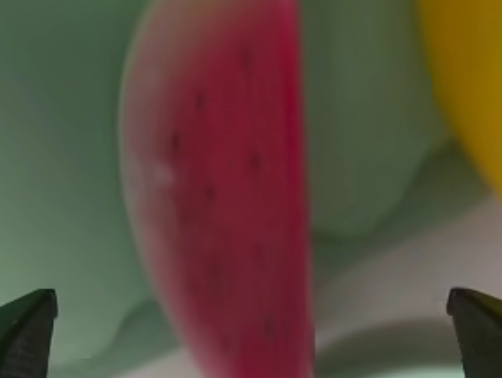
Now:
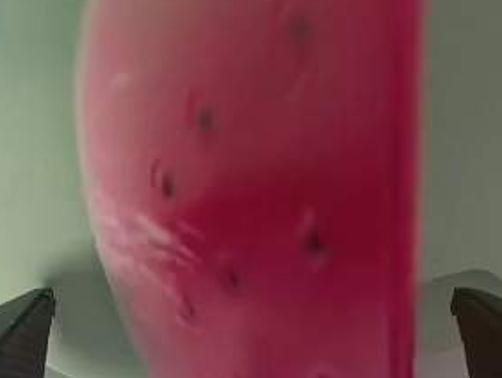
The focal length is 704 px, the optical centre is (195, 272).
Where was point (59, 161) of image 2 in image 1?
out of view
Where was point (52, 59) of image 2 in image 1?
out of view
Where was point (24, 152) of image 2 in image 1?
out of view
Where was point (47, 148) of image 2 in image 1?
out of view
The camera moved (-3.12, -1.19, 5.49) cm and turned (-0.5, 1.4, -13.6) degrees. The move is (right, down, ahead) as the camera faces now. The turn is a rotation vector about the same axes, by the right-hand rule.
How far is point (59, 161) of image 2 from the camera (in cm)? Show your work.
In image 1: out of view, so can't triangulate
Estimated depth ~ 12.9 cm
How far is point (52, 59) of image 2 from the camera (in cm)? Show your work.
In image 1: out of view, so can't triangulate
Estimated depth ~ 12.0 cm
